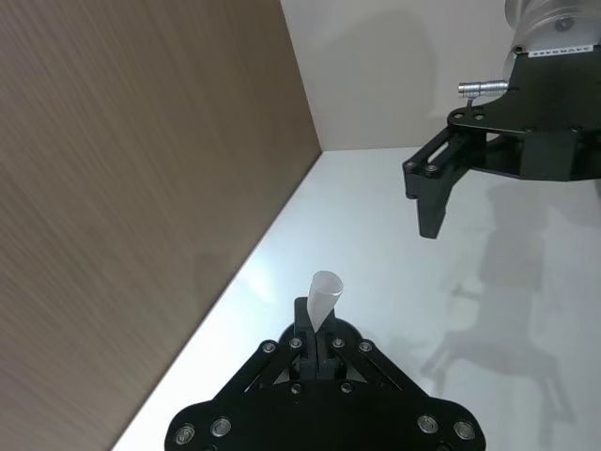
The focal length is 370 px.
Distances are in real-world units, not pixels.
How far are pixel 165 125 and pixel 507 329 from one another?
467 mm

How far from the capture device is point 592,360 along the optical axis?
35.3cm

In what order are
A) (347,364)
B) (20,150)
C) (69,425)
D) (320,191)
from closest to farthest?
(347,364) → (20,150) → (69,425) → (320,191)

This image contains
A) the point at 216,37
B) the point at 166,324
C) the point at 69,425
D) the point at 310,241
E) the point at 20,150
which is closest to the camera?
the point at 20,150

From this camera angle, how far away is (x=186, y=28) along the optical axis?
484 mm

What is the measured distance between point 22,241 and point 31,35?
0.186 metres

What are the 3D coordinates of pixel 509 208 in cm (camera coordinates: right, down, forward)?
(32.5, -3.0, 56.9)

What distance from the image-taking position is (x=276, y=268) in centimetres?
60.5

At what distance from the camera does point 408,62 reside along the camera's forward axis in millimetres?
664

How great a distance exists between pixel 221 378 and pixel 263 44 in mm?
533

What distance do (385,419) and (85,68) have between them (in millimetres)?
420

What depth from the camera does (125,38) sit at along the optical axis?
0.410 meters

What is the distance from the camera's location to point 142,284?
1.436 feet

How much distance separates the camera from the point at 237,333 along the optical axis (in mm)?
507

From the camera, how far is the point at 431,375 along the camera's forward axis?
1.270 feet

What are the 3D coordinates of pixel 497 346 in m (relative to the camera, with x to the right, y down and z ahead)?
(0.210, 0.126, 0.390)

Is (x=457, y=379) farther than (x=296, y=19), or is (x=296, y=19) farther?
(x=296, y=19)

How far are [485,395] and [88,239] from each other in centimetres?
42.7

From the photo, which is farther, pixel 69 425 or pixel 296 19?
pixel 296 19

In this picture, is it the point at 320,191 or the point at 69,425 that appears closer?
the point at 69,425

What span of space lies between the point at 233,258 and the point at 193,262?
84 millimetres

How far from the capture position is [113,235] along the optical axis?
1.327 ft

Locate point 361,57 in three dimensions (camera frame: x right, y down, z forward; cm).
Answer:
(11.5, -31.7, 68.6)
